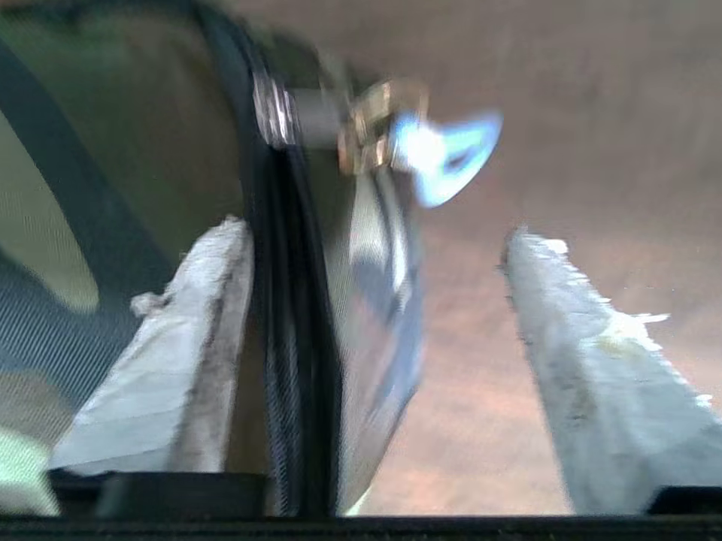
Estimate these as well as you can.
The distance of the surface at (x=625, y=95) from the surface at (x=662, y=80) is about 17 mm.
The depth of the surface at (x=653, y=276) is 255 mm.
The image puts the surface at (x=716, y=231) at a depth of 244 mm.
By my estimate, the surface at (x=625, y=95) is 244 mm from the camera.
The camera's distance to the surface at (x=641, y=282) comes out to 257 mm.
Relative to the camera, the surface at (x=662, y=80) sits at a depth of 239 mm.
The 3D distance between the surface at (x=451, y=200) and the surface at (x=653, y=276) comes to 110 mm.
